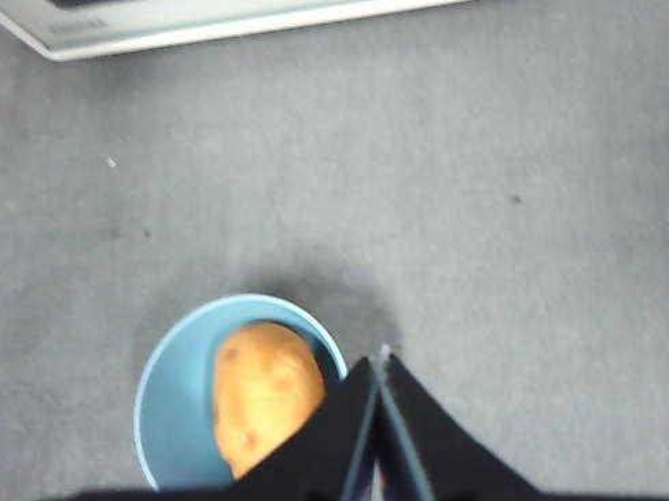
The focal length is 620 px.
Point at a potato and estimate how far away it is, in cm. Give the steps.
Location: (264, 391)
Edge pixels: (213, 423), (310, 346)
Apparent size = √((310 − 213)² + (423 − 346)²) = 124 px
Actual size ≈ 6.4 cm
Depth = focal length × actual size / apparent size = 620 × 6.4 / 124 = 32.0 cm
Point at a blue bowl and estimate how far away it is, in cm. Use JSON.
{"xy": [173, 397], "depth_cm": 35.2}
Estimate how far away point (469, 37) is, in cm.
41.5
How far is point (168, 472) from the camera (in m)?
0.329
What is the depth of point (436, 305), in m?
0.375
